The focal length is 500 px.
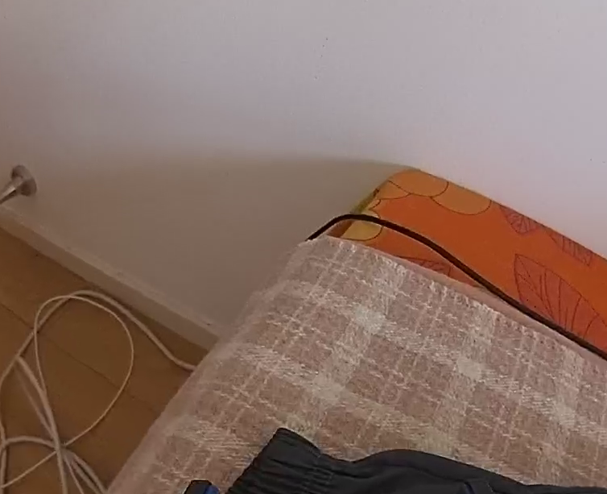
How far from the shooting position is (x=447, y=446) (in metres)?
0.17

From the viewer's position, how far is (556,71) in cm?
24.3

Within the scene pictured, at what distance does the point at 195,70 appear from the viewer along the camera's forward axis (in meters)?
0.37

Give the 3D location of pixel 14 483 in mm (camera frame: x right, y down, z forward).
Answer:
(-329, 238, 437)

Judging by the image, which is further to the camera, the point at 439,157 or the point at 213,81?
the point at 213,81

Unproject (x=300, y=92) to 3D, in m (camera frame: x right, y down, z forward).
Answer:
(-0.003, -0.110, 0.338)

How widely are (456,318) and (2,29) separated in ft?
1.79

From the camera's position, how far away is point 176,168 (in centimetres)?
44.5

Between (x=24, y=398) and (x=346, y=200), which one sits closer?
(x=346, y=200)

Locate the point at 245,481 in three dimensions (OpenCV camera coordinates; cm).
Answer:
(-2.0, 7.3, 14.3)

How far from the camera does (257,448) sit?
0.16 m

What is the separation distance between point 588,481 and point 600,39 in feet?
0.73

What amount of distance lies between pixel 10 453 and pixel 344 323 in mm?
477

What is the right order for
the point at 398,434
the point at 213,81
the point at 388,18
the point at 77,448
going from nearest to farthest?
the point at 398,434 → the point at 388,18 → the point at 213,81 → the point at 77,448

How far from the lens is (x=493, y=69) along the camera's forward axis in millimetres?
263

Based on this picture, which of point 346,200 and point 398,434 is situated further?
point 346,200

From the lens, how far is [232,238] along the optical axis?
46.2cm

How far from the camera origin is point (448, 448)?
0.17 m

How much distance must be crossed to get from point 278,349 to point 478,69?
0.651 ft

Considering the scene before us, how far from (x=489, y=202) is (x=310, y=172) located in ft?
0.45

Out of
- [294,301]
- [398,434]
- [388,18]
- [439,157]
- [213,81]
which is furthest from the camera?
[213,81]

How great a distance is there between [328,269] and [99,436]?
1.334 feet

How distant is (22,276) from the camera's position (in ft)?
2.10
